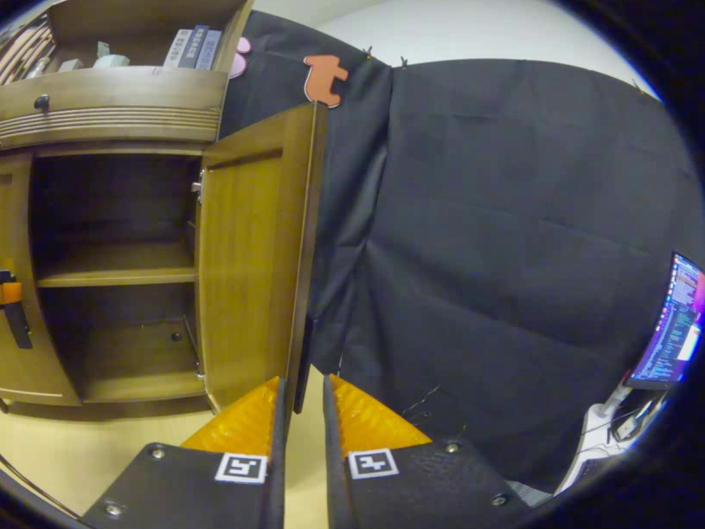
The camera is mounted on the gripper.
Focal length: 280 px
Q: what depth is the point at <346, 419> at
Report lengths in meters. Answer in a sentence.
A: The z-distance from the camera to the point at <346, 419> is 0.100 m.
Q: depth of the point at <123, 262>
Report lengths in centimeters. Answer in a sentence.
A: From the viewpoint of this photo, the point at <123, 262> is 37.2 cm away.
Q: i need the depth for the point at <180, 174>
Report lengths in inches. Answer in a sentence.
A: Measured from the camera, the point at <180, 174> is 22.0 in away.
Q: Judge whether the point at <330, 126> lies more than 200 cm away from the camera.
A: No.
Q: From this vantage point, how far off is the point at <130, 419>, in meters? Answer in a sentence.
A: Seen from the camera, the point at <130, 419> lies at a depth of 0.350 m.
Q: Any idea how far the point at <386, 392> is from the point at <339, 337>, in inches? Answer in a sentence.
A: Going straight from the point at <386, 392> to the point at <339, 337> covers 11.9 in.
